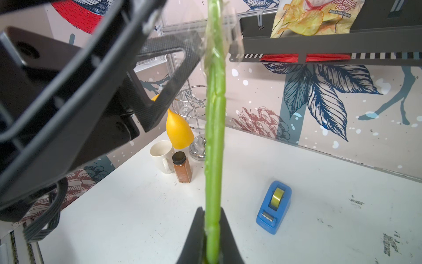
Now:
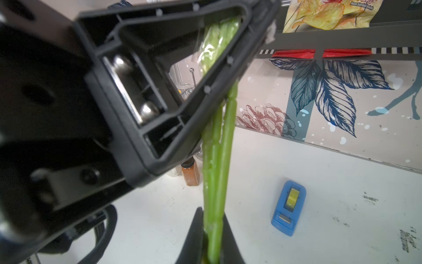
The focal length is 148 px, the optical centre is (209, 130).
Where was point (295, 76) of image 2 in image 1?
[287, 79]
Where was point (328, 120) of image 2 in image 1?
[320, 124]
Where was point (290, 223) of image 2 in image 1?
[272, 221]
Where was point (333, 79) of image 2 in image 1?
[324, 84]
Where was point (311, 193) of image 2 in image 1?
[298, 194]
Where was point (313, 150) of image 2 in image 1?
[305, 153]
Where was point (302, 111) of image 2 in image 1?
[295, 114]
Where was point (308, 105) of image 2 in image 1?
[300, 109]
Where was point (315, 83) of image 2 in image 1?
[307, 87]
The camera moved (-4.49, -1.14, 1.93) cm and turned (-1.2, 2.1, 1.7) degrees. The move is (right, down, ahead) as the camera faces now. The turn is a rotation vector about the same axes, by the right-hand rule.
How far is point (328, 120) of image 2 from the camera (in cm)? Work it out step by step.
Match in image 1: (320, 124)
Lens distortion: small
Without the rotation = (320, 124) rotated by (1.2, -2.1, -1.7) degrees = (312, 118)
Disparity in x = 312 - 328 = -16 px
Pixels from centre = 312 - 209 = 103 px
Depth = (focal length · move right - pixels from centre · move ahead) / disparity = (148 · (-4.49) - 103 · 1.93) / (-16) = (-664.52 - 198.79) / (-16) = -863.31 / (-16) = 54.0 cm
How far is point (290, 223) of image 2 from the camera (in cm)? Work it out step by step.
Match in image 1: (272, 221)
Lens distortion: small, but non-square pixels can throw off triangulation
Depth by eye ≈ 34.5 cm
